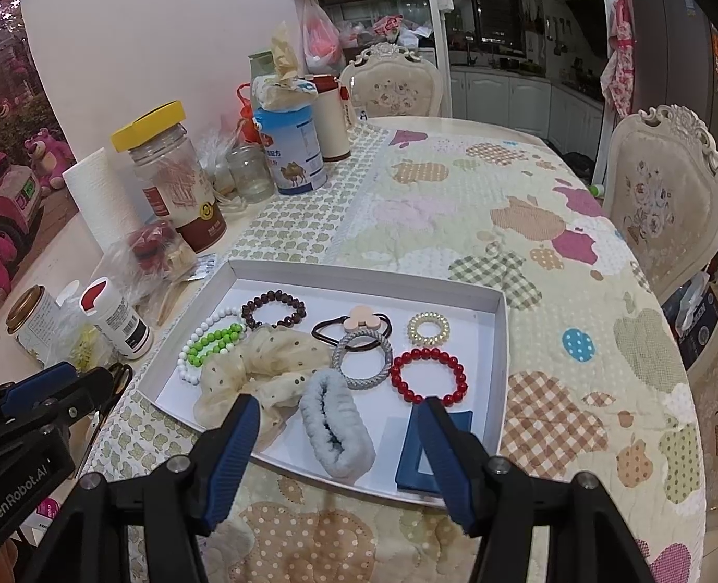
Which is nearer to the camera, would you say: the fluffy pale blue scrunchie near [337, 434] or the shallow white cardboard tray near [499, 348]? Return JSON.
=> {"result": "fluffy pale blue scrunchie"}
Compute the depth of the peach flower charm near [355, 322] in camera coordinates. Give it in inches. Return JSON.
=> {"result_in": 12.8}
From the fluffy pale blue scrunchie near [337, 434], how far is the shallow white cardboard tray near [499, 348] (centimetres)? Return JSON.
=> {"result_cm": 16.6}
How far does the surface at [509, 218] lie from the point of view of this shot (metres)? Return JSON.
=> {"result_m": 0.441}
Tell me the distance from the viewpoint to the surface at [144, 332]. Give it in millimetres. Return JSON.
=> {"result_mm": 342}
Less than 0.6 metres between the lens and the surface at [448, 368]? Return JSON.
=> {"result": true}
